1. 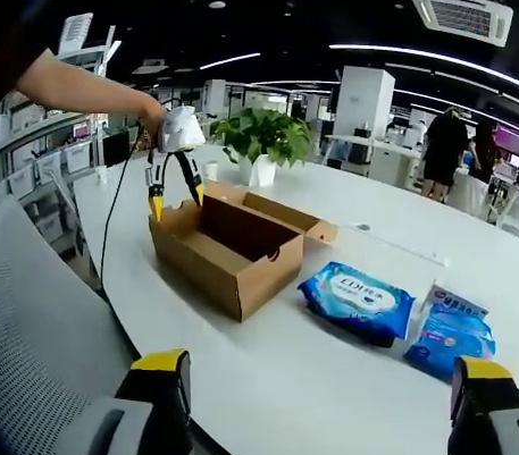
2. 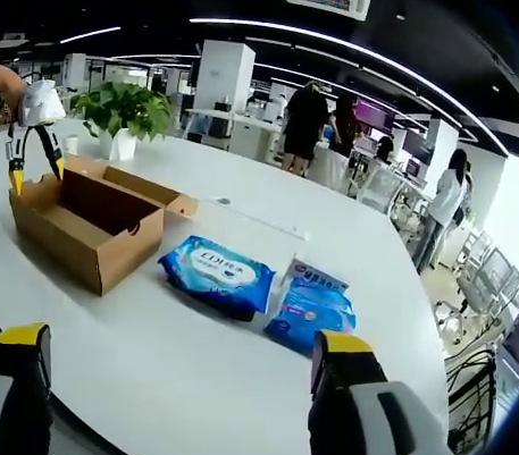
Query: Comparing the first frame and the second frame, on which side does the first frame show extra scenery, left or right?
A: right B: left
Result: B
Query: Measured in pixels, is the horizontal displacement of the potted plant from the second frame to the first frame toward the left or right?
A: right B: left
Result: A
